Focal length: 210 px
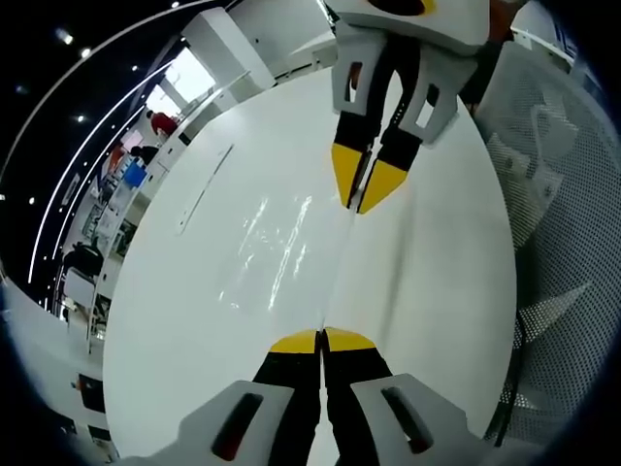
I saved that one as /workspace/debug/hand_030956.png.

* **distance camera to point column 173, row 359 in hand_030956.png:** 23.9 cm.
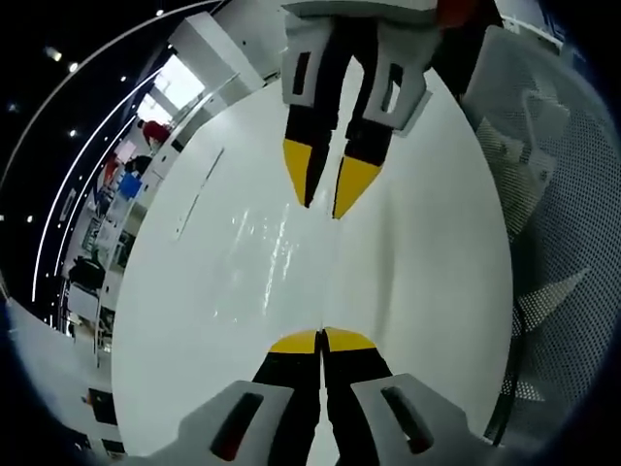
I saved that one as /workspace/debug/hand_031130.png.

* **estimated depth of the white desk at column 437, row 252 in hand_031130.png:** 16.6 cm.
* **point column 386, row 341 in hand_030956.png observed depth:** 15.3 cm.
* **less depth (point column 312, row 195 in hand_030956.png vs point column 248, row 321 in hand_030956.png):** Point column 248, row 321 in hand_030956.png.
